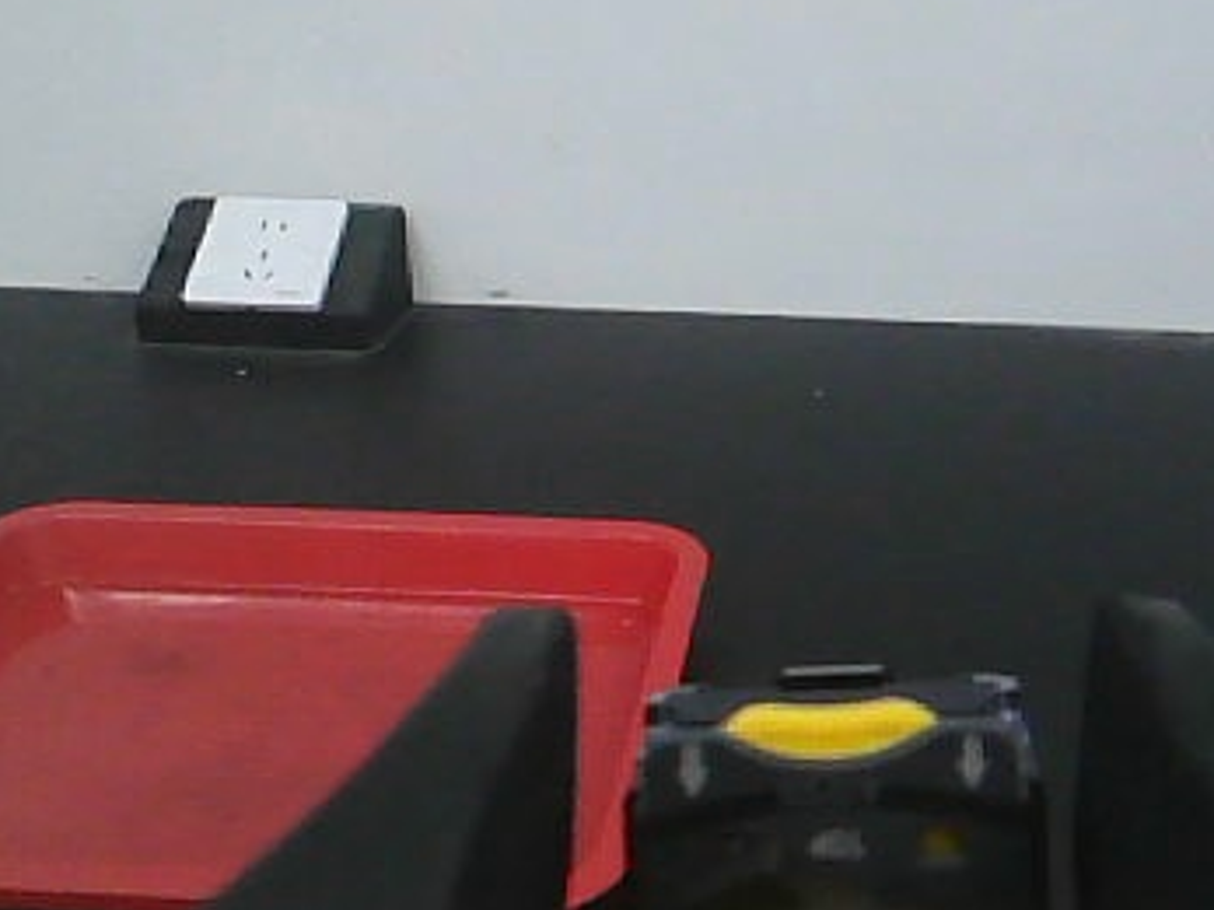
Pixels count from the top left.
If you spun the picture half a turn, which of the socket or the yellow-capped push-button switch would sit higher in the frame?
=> the yellow-capped push-button switch
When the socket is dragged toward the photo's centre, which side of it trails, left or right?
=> left
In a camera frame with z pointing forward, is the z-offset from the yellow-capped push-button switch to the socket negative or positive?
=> positive
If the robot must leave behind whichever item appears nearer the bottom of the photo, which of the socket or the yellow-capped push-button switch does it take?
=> the socket
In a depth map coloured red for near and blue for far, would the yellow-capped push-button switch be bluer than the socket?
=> no
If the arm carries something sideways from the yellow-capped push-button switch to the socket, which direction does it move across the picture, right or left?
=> left
